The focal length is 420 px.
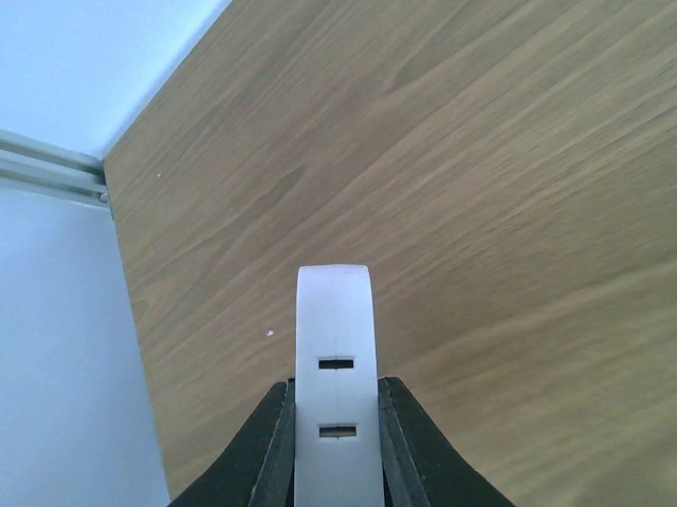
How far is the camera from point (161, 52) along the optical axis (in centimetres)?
28.8

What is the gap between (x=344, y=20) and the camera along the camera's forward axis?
0.194 metres

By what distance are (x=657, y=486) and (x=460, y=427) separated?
5.4 centimetres

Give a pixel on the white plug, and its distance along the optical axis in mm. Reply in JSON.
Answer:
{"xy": [336, 317], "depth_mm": 87}

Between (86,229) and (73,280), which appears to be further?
(86,229)

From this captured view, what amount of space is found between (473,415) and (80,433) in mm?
242

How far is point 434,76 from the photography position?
0.539ft

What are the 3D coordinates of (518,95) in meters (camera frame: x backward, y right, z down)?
(-0.145, 0.064, -0.057)

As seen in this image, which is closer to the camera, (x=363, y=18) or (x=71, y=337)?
(x=363, y=18)

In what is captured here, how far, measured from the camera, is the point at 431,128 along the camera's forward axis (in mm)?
163

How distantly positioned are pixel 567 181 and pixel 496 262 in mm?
34

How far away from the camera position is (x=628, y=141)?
0.409ft

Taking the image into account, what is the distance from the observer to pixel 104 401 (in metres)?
0.275

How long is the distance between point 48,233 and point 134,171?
0.089m

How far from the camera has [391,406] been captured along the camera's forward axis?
0.077 m

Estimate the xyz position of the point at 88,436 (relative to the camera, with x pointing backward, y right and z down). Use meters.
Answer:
(-0.258, -0.156, 0.113)

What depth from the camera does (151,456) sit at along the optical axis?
0.278m

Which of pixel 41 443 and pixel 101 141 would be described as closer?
pixel 41 443
